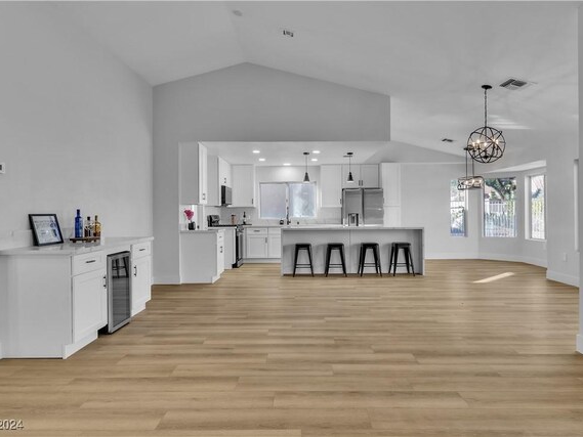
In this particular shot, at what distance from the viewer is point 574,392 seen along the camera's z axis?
94.2 inches

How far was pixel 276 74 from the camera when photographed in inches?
251

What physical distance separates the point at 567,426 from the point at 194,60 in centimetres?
597

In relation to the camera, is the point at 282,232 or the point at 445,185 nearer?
the point at 282,232

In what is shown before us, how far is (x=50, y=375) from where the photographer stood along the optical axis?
274 centimetres

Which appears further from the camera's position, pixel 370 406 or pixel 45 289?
pixel 45 289

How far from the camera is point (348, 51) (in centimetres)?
514

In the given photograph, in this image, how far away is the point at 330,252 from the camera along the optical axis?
23.2 feet

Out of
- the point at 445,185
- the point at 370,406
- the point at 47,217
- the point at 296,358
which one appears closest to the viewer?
the point at 370,406

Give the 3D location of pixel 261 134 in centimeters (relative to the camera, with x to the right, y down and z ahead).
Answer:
(-49, -138, 640)

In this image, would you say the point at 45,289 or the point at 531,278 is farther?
the point at 531,278

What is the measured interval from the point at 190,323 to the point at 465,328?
2743mm

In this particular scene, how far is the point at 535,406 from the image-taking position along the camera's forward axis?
87.4 inches

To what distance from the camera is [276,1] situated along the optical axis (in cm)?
436

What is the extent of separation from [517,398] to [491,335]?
133cm

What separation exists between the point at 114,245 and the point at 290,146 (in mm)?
3982

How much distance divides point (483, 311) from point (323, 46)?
385cm

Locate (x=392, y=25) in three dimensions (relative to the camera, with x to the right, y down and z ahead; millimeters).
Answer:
(1107, -2113, 4261)

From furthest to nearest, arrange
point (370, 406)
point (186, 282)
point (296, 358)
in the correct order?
point (186, 282), point (296, 358), point (370, 406)

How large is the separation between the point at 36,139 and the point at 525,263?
9384 mm

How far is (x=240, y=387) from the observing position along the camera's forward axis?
250 cm

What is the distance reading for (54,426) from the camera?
206 cm

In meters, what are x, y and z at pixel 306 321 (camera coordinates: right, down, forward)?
(0.16, 1.07, 4.05)
